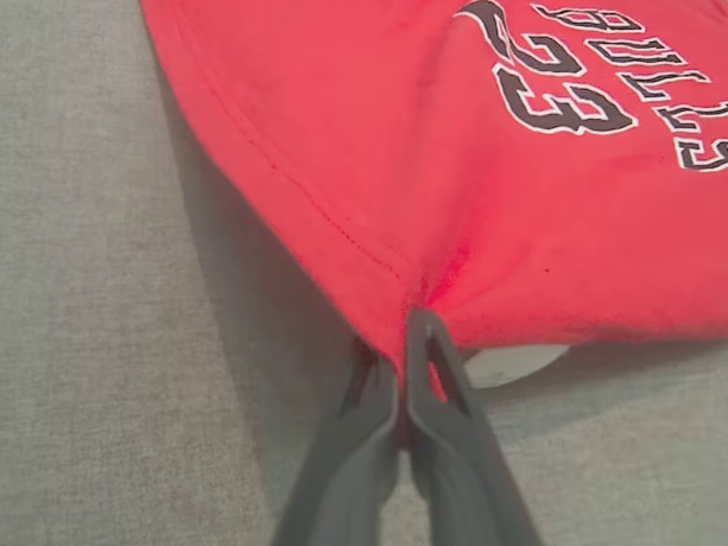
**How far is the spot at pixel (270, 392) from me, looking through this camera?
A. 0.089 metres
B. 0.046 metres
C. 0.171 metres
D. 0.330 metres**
C

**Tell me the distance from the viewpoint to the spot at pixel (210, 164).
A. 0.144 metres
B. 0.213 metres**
B

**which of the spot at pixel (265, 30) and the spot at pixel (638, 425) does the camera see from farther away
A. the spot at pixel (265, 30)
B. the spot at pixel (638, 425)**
A

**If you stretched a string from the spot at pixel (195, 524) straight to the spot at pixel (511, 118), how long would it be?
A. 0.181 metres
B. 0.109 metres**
A

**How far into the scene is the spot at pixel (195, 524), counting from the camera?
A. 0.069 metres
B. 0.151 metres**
B

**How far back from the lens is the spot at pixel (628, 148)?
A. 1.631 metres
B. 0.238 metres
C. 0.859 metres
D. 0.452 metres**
B

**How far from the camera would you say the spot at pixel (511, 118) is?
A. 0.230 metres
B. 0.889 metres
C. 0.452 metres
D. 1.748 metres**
A

